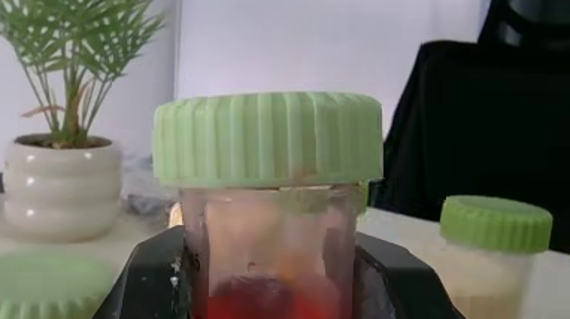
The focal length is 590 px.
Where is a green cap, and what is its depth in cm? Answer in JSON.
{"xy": [269, 140], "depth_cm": 7.3}
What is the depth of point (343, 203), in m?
0.080
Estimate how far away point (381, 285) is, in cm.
7.4
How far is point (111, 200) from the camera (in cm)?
53.9
